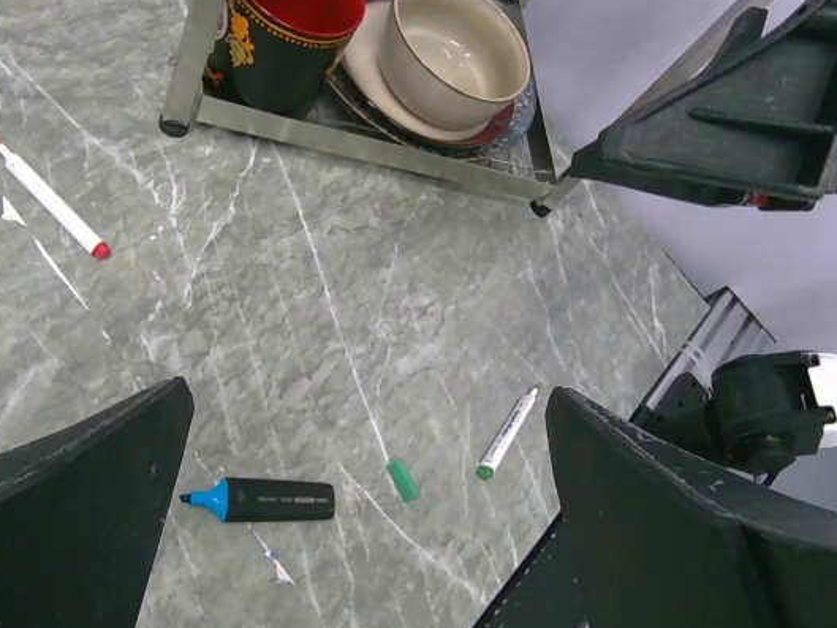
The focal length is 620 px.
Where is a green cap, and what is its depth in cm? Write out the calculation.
Position in the image: (399, 472)
Opposite edges: (392, 460), (413, 499)
Span in pixels = √((413 - 392)² + (499 - 460)²) = 44 px
Physical span ≈ 3.2 cm
Depth = focal length · physical span / span in pixels = 620 · 3.2 / 44 = 45.1 cm
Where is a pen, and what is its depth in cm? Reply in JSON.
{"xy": [34, 182], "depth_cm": 42.2}
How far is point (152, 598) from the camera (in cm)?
35.1
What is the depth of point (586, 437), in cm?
11.8
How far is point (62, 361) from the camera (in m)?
0.386
